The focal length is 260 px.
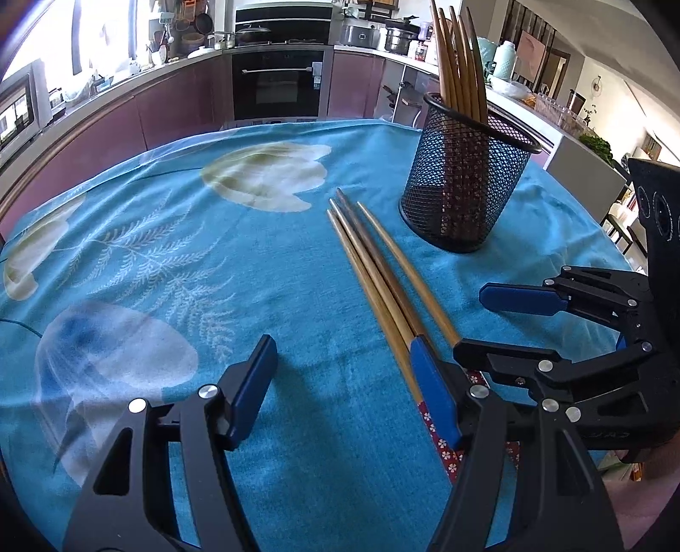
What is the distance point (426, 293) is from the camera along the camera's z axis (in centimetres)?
15.6

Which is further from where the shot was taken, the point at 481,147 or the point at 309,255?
the point at 309,255

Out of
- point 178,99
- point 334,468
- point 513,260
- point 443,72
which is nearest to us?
point 334,468

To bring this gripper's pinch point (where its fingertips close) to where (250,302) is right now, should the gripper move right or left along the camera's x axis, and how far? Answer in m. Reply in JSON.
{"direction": "left", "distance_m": 0.051}

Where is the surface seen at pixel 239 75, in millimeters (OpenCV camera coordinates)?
(-842, -1623, 1553)

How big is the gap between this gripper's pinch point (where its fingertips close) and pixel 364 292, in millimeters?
35

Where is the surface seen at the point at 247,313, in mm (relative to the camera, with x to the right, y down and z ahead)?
(-52, 21, 135)

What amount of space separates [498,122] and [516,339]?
0.555 ft

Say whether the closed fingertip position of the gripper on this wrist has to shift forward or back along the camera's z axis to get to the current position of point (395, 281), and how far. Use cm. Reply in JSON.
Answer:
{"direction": "forward", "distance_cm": 2.7}

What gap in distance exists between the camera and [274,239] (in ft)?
0.563

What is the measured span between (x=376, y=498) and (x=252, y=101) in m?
2.453

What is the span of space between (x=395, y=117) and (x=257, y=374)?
5.976ft

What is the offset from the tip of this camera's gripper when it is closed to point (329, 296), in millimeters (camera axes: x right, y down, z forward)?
(-7, -22, 19)

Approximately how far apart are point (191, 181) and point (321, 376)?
20.5cm

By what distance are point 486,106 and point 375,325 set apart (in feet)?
0.619

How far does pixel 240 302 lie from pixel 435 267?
0.128 meters

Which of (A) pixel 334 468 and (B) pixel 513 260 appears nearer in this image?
(A) pixel 334 468

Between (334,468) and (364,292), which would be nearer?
(334,468)

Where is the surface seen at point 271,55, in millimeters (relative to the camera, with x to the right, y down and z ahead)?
(-568, -1744, 1482)

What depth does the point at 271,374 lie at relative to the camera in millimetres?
108

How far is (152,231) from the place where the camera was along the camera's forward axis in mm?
161

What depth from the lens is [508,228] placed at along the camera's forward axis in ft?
0.713

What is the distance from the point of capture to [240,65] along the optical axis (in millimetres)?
1482

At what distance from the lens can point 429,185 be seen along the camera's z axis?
0.552 feet

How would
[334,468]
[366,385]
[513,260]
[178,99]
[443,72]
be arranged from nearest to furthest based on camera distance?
[334,468] → [366,385] → [443,72] → [513,260] → [178,99]

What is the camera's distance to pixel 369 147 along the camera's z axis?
27.4cm

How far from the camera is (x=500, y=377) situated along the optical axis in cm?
9.5
